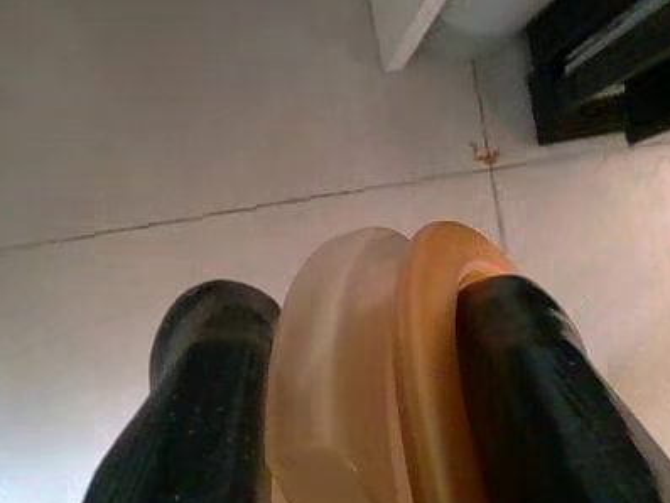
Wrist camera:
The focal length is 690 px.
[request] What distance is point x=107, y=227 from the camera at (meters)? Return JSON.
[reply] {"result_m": 0.633}
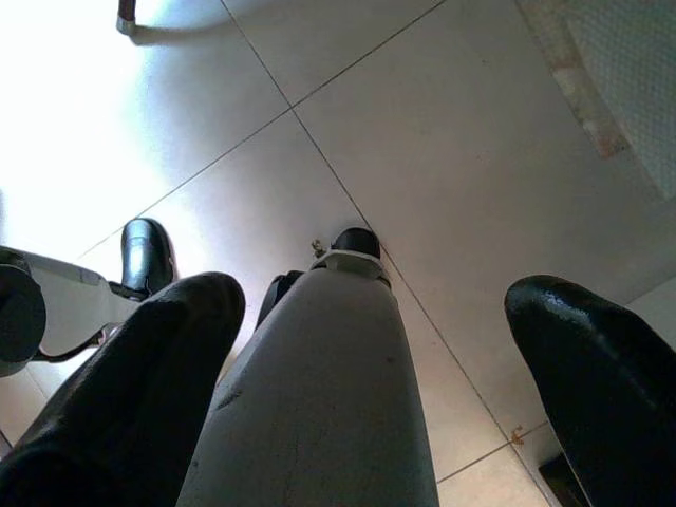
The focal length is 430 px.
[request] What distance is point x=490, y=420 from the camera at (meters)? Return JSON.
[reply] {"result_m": 0.611}
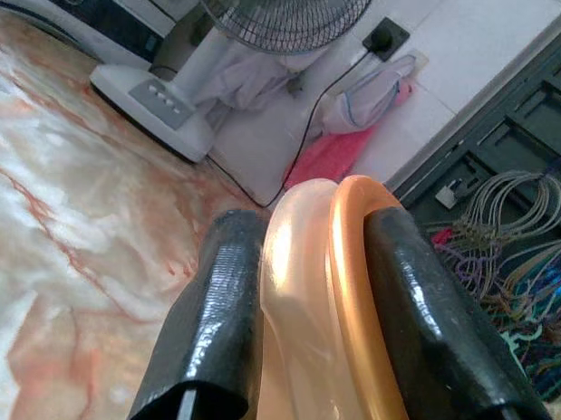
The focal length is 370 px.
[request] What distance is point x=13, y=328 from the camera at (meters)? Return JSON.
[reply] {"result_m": 0.215}
